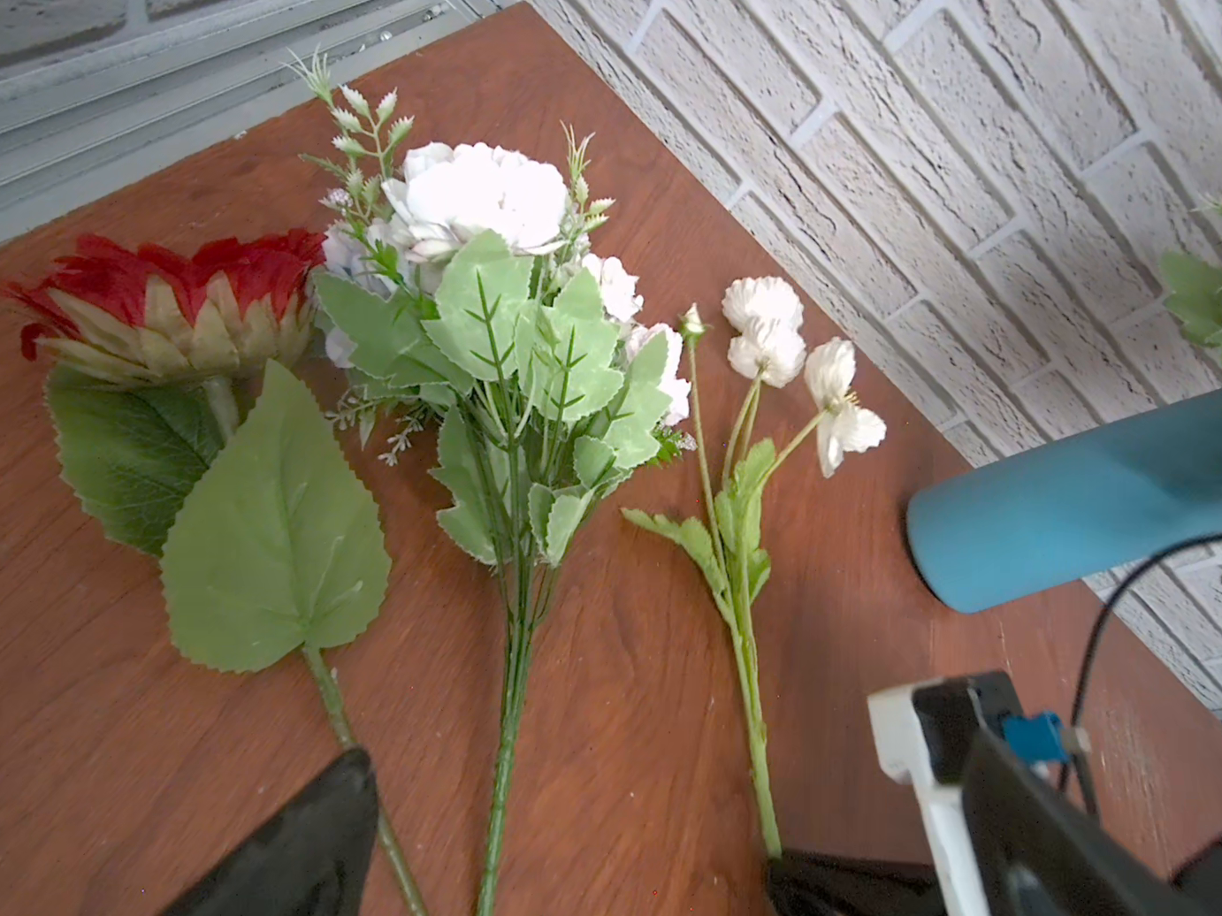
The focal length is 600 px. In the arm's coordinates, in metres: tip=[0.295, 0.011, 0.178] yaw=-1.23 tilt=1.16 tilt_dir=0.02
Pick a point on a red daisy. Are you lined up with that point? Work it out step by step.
Red daisy: at (170, 302)
Spot straight below the gripper: (385, 826)
Offset right in the picture ≈ -0.107 m
Offset up in the picture ≈ 0.121 m
Picture right, in the arm's axes = (cos(yaw), sin(yaw)) = (cos(-1.23), sin(-1.23)) = (0.334, -0.942)
Picture up, in the arm's axes = (-sin(yaw), cos(yaw)) = (0.942, 0.334)
Move = offset right · picture right + offset up · picture up = -0.107 · (0.334, -0.942) + 0.121 · (0.942, 0.334) = (0.078, 0.141) m
Target = tip + move = (0.295, 0.011) + (0.078, 0.141) = (0.373, 0.152) m
Distance to move = √(0.078² + 0.141²) = 0.161 m
Lined up (within 0.02 m)? 0.161 ≥ 0.02, so no
